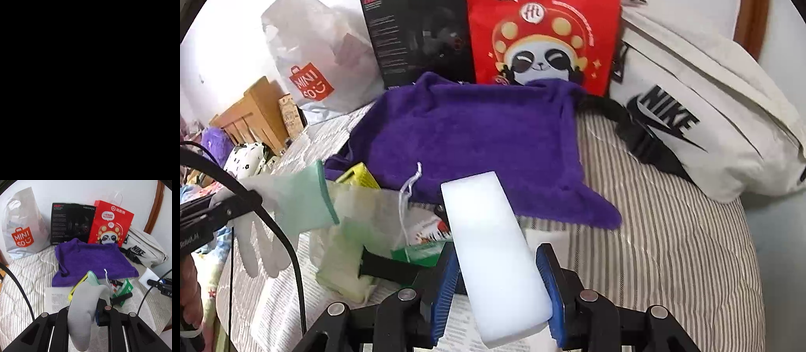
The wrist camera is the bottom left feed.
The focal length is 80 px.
(1) What's the z-distance of the towel at pixel (89, 260) from the camera? Tell me briefly.
Solution: Roughly 14.5 in.
(2) How far does the camera sit from the surface at (83, 237)? Tell me briefly.
Solution: Estimated at 16.9 in.
(3) Guess how far the surface at (63, 281) is from the lens. Tell me briefly.
Solution: Approximately 9.5 in.
(4) Work out how far the surface at (140, 293) is from the camera's viewpoint. Answer in a sentence.
Solution: The surface at (140, 293) sits about 11.0 in away.
